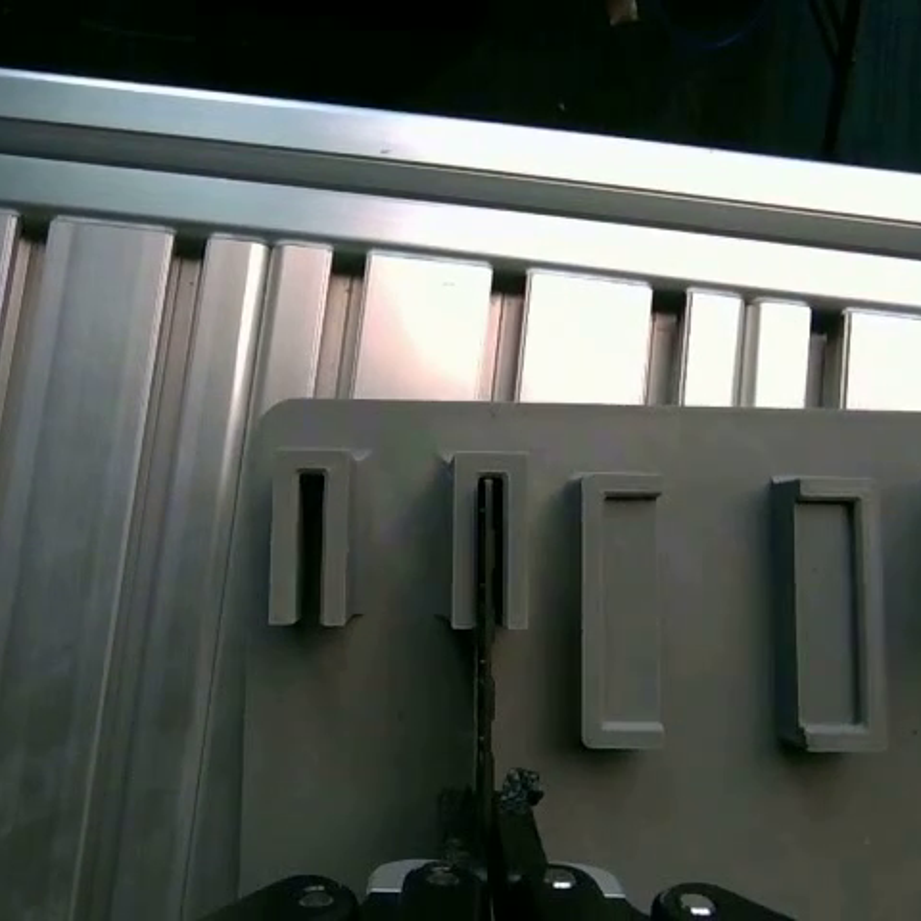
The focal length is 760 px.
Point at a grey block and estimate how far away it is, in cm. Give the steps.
Pixel: (826, 519)
Endpoints: (825, 479), (832, 751)
Apparent span = √((832 - 825)² + (751 - 479)²) = 272 px
Actual span ≈ 5.9 cm
Depth = focal length × actual span / apparent span = 760 × 5.9 / 272 = 16.5 cm
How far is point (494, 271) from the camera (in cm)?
18.6
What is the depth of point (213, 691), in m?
0.176
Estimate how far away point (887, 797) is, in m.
0.173
